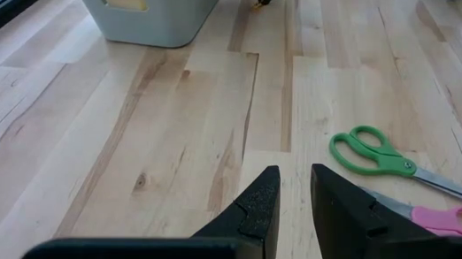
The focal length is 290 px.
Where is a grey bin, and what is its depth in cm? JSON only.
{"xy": [165, 26], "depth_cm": 34.3}
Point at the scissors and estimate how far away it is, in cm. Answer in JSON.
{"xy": [393, 164], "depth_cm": 25.7}
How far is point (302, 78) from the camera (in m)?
0.34
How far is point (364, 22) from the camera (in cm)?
43.7
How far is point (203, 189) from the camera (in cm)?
24.1
